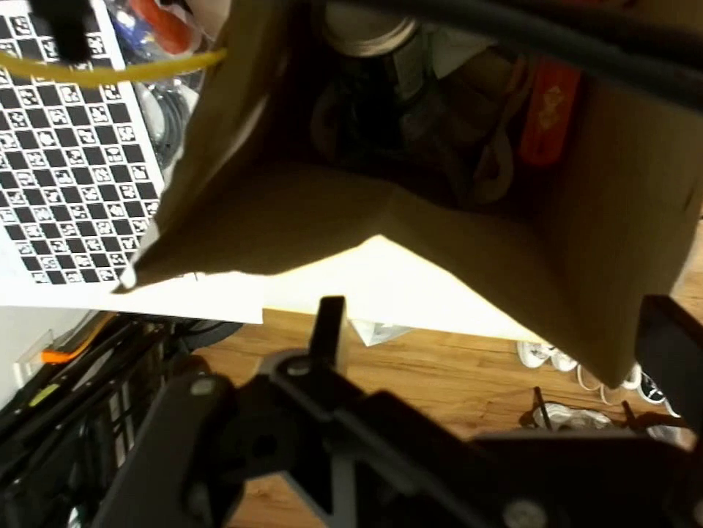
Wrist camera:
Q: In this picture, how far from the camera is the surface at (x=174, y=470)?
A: In this image, the depth of the surface at (x=174, y=470) is roughly 8.9cm.
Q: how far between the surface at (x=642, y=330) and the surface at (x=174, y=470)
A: The estimated distance from the surface at (x=174, y=470) to the surface at (x=642, y=330) is 13.1cm.
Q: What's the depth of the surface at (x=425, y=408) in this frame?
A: The z-distance from the camera to the surface at (x=425, y=408) is 182.8cm.
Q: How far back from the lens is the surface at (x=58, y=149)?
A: The estimated depth of the surface at (x=58, y=149) from the camera is 54.9cm.
